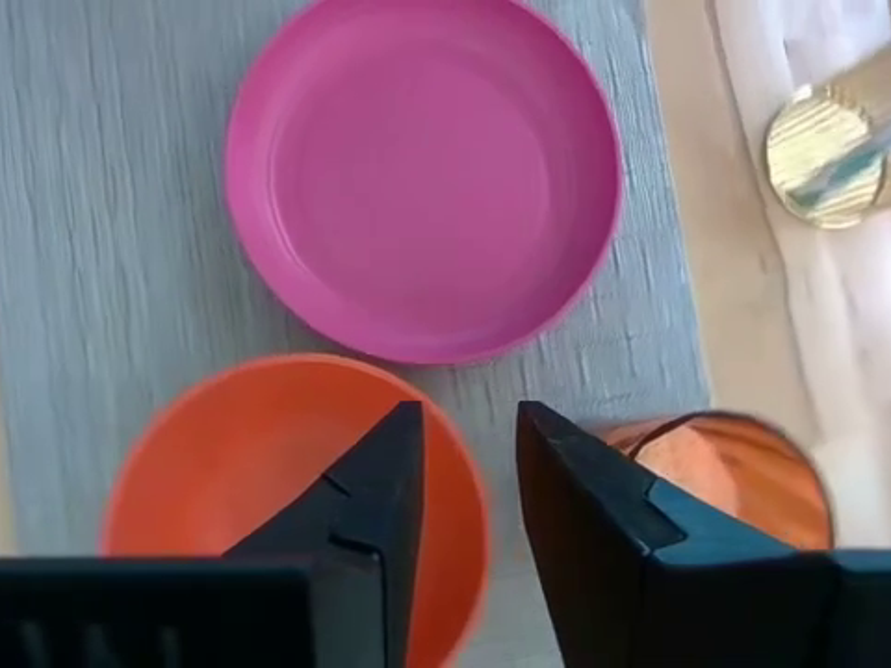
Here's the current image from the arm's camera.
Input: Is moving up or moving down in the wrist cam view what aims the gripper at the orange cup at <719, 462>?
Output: Down
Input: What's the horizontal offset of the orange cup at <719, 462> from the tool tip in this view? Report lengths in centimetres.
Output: Right 11.3 cm
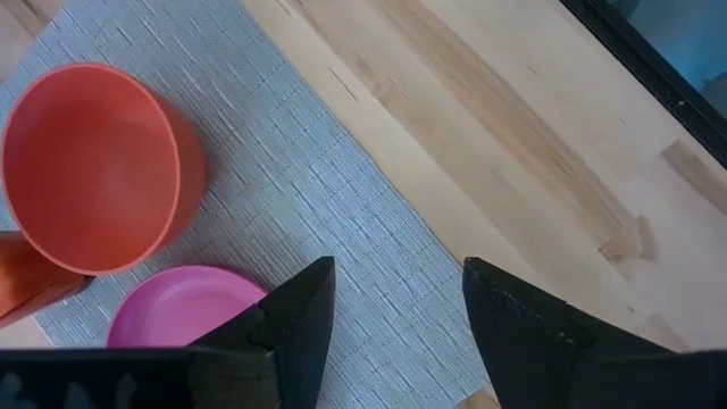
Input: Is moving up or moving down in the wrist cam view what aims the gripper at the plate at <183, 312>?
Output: Down
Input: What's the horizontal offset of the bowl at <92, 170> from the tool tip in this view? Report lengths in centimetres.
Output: Left 24.5 cm
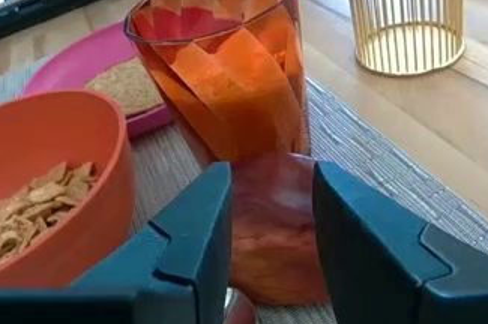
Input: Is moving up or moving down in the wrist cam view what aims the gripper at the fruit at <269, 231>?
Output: Down
